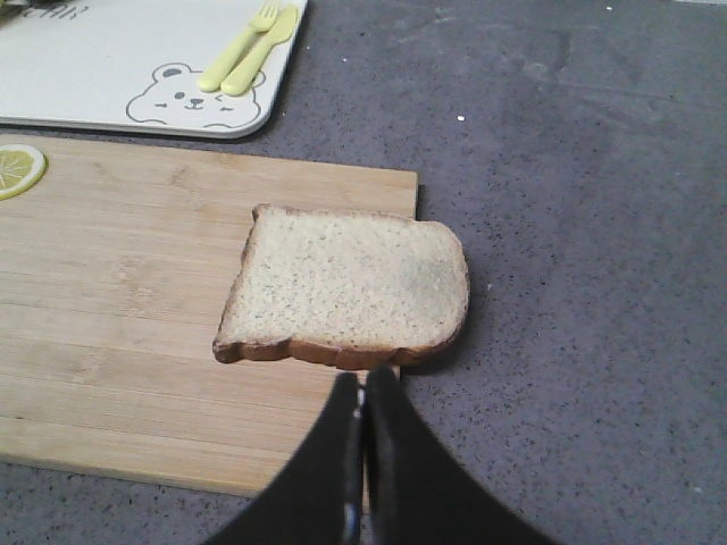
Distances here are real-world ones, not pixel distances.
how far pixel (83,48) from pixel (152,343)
37.2 centimetres.
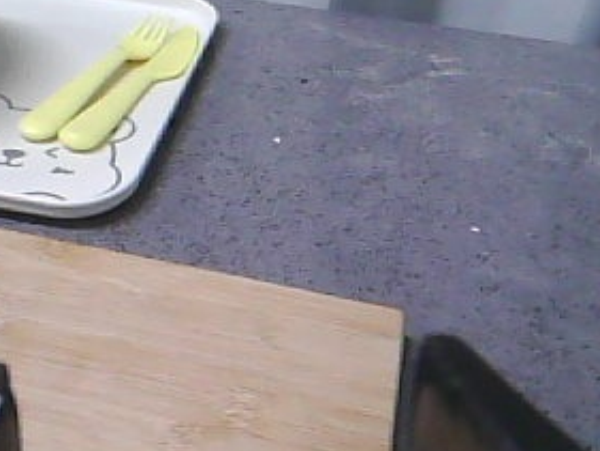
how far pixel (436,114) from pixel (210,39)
15.6 centimetres.
